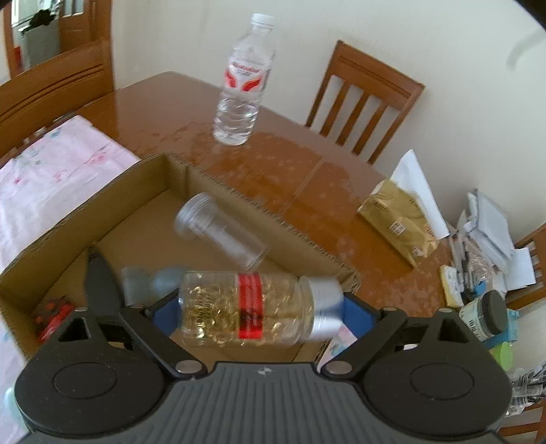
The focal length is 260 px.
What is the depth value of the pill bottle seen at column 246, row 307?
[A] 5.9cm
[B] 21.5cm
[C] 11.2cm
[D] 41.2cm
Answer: [C] 11.2cm
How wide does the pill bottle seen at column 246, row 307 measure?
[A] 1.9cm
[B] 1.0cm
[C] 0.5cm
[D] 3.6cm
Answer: [D] 3.6cm
